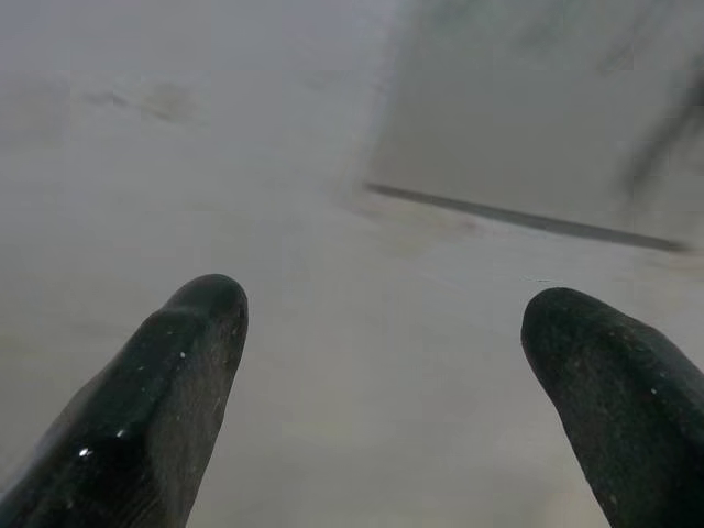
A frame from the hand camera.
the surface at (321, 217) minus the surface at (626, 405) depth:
269 mm
